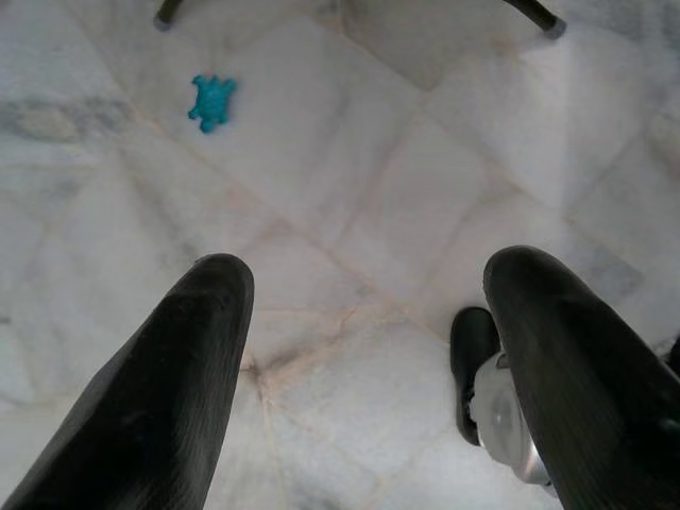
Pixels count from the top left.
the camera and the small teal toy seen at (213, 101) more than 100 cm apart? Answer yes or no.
no
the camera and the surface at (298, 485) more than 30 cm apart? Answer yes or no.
yes
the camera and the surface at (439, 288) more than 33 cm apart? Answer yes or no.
yes
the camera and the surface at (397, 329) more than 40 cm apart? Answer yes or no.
yes
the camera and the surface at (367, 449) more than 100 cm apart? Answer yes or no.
no
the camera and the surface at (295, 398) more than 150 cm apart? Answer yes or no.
no
